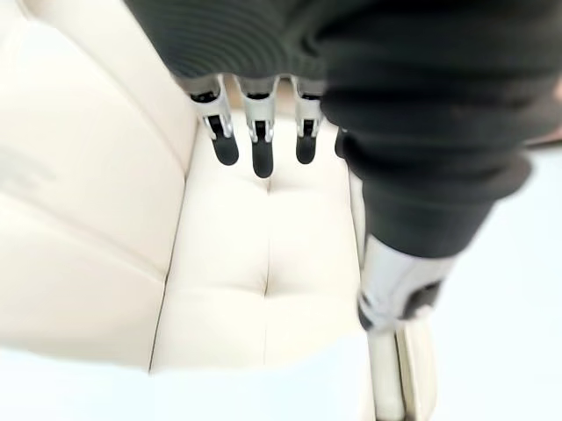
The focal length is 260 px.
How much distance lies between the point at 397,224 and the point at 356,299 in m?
0.460

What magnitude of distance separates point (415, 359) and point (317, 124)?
1.454 feet

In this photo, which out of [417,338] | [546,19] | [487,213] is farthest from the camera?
[417,338]

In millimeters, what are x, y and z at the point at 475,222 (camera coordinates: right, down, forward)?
(46, 2, 67)

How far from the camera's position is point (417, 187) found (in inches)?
2.50

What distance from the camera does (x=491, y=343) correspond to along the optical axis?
0.572 m

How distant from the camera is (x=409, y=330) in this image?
467mm

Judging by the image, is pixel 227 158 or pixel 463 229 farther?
pixel 227 158

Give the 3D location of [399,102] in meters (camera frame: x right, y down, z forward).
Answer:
(0.023, -0.023, 0.055)

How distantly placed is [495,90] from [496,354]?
0.717 meters

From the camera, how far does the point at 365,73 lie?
0.055 m

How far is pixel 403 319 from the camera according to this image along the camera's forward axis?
97 mm

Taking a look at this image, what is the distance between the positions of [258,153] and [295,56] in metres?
0.124

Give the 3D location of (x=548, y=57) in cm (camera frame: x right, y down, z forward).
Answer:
(4.5, -2.7, 4.6)

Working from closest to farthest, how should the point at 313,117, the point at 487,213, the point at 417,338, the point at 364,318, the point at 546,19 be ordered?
the point at 546,19
the point at 487,213
the point at 364,318
the point at 313,117
the point at 417,338

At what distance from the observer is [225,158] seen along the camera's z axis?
0.176 metres

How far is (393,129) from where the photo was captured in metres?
0.059

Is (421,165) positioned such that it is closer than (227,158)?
Yes

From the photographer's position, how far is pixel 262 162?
18.8 centimetres

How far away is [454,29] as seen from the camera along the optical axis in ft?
0.149

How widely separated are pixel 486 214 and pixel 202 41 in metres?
0.080

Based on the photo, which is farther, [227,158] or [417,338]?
[417,338]
